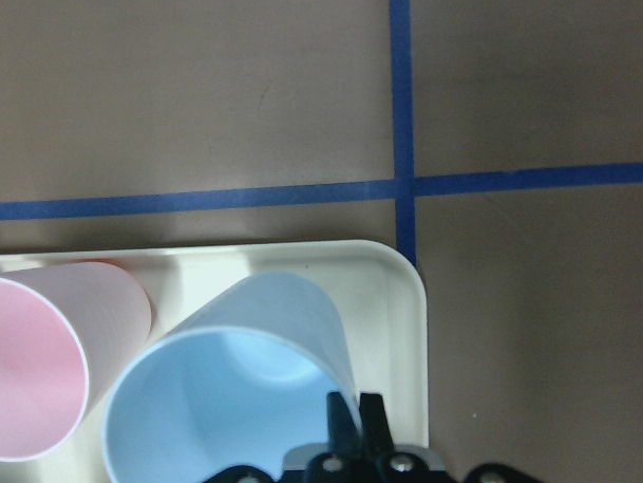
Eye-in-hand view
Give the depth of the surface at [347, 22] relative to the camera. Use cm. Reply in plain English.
About 24 cm.
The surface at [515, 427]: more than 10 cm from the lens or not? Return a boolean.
True
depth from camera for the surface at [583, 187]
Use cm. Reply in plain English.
About 24 cm.
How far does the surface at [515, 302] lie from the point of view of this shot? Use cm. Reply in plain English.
26 cm.
